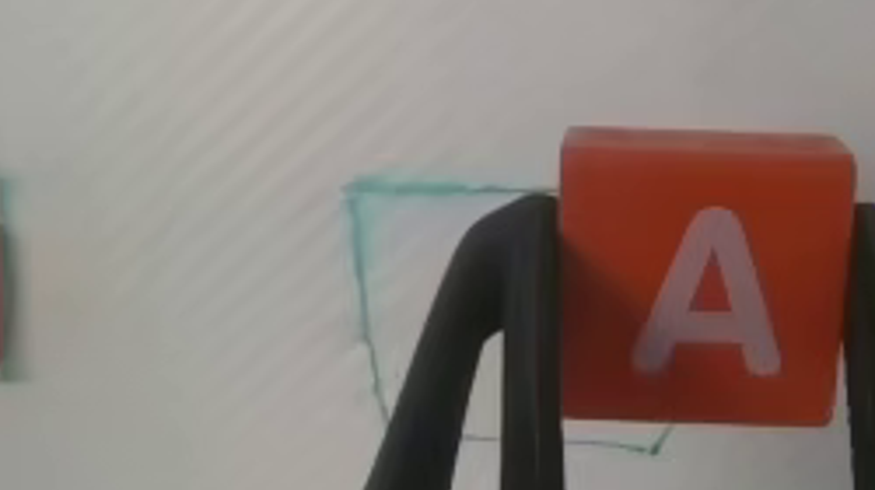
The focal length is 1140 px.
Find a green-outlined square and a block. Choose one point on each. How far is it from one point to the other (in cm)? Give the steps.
Green-outlined square: at (397, 246), depth ≈ 20.7 cm
Block: at (701, 211), depth ≈ 11.6 cm
Gap in the image plane ≈ 4.8 cm
Depth gap = 20.7 − 11.6 = 9.1 cm
Distance = √(gap in the image plane² + depth gap²) = √(4.8² + 9.1²) = 10.3 cm
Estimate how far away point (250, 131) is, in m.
0.202
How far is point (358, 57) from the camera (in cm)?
19.7
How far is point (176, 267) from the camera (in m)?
0.211
